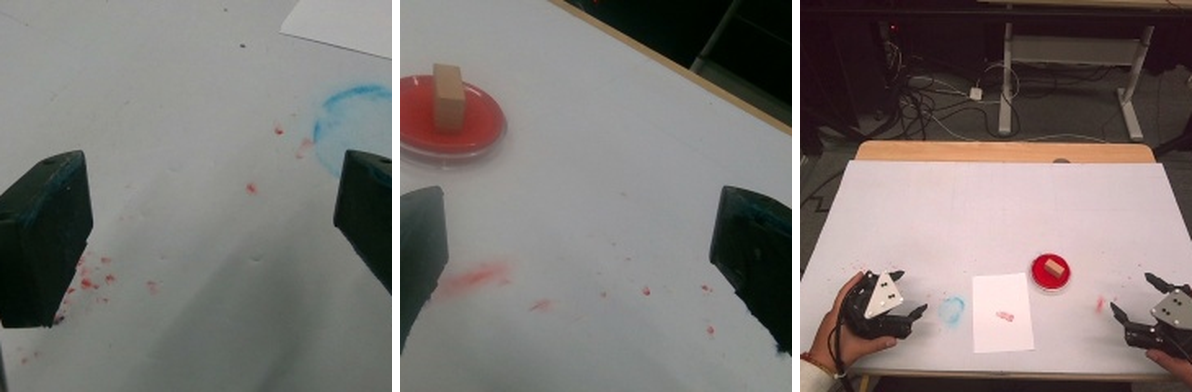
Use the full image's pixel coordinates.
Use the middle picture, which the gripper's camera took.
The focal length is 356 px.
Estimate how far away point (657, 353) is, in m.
0.162
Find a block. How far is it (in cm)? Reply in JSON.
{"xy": [448, 97], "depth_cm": 18.7}
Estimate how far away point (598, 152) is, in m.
0.260
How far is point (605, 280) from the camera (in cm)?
18.2
